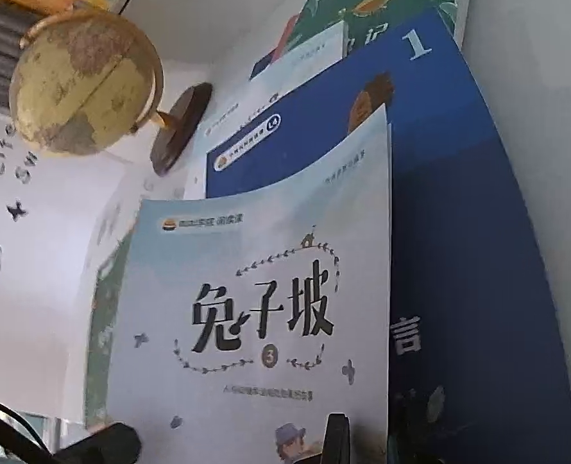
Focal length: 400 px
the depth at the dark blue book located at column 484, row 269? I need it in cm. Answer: 11.4 centimeters.
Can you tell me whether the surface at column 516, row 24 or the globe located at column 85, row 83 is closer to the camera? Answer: The surface at column 516, row 24.
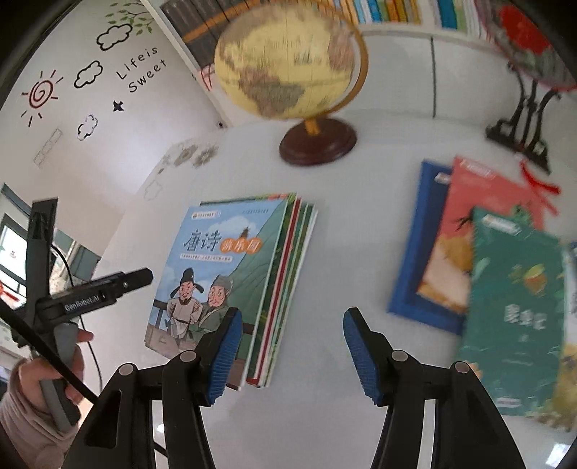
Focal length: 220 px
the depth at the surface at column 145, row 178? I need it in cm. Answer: 125.0 centimeters.
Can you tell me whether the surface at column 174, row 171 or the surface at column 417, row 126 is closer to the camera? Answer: The surface at column 417, row 126.
